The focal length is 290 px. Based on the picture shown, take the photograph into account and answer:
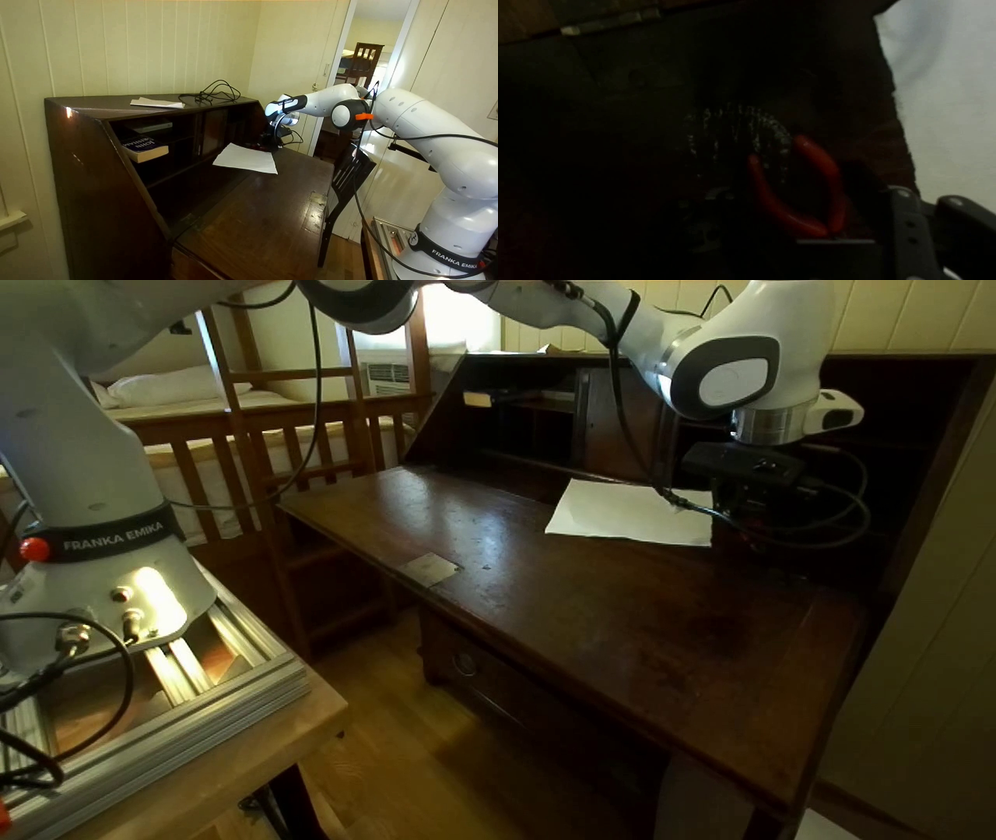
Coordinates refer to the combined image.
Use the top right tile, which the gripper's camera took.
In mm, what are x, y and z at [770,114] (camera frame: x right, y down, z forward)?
(11, -13, 142)

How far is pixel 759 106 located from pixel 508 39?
0.363 ft

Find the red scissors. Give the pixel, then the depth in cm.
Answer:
[827, 165], 15.6 cm

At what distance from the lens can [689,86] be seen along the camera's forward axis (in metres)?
0.132

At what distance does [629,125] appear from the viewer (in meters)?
0.146

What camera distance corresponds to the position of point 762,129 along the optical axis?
5.81 inches

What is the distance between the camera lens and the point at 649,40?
12.0 centimetres

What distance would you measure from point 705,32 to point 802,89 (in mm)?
50

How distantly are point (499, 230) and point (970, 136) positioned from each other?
0.814 feet

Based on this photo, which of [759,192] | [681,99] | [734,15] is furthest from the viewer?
[759,192]

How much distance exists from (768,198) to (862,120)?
0.214 ft

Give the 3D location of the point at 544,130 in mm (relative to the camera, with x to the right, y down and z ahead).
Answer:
(-106, -6, 148)

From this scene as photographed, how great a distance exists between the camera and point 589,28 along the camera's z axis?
11.5 centimetres

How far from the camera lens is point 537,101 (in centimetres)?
13.8

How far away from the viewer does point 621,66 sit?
4.98 inches

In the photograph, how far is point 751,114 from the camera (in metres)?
0.142

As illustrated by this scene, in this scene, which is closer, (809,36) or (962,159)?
(809,36)

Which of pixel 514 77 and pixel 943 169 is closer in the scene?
pixel 514 77
